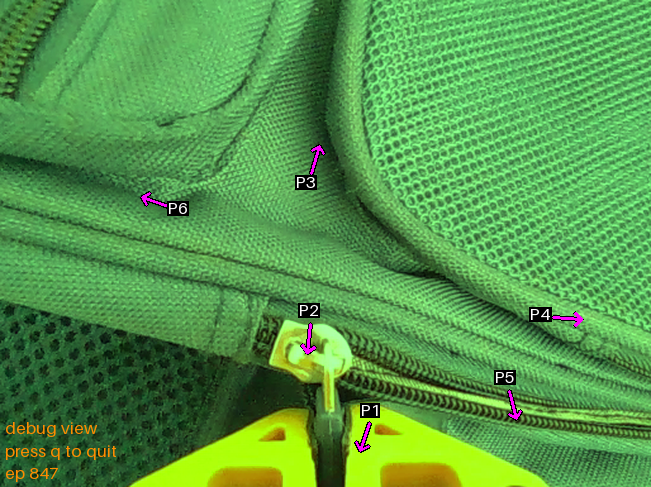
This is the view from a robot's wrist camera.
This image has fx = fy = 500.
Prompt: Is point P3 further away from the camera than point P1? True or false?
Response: True

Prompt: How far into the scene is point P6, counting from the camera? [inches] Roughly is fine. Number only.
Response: 3

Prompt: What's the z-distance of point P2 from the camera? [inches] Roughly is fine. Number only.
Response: 3

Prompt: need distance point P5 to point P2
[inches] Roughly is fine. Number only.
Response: 2

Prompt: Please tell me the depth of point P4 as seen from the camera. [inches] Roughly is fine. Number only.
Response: 4

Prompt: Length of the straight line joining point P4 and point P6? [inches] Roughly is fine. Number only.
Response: 3

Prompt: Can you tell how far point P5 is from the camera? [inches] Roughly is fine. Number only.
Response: 4

